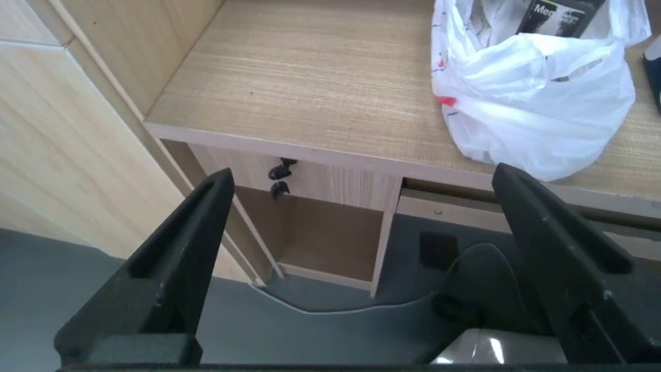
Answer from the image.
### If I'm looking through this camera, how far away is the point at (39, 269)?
42.4 in

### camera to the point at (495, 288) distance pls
36.5 in

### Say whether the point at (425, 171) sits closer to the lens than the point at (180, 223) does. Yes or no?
no

